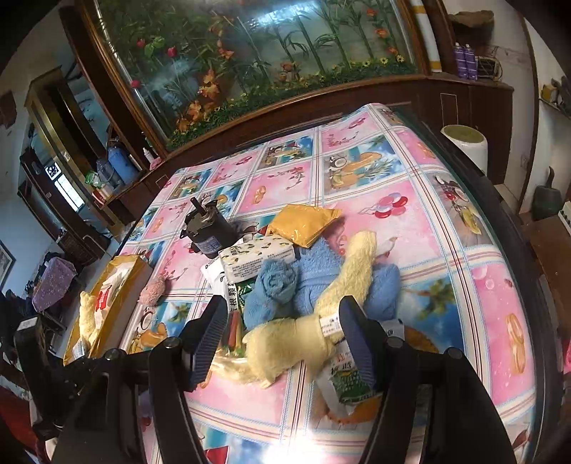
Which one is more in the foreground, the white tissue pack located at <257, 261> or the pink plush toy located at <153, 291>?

That would be the white tissue pack.

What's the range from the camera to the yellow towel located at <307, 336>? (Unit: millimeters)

About 147 mm.

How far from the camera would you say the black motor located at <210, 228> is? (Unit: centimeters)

It's roughly 28.6 cm from the lens.

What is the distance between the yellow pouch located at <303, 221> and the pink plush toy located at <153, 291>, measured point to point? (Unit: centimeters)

It's about 24.2 cm.

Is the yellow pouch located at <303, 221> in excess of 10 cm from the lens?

yes

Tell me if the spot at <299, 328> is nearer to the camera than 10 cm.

no

